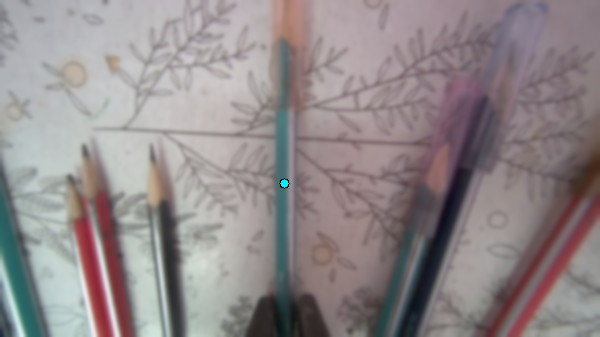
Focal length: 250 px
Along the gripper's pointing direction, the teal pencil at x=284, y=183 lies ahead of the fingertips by 0.015m.
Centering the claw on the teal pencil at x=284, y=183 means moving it 0.001m left and 0.044m up.
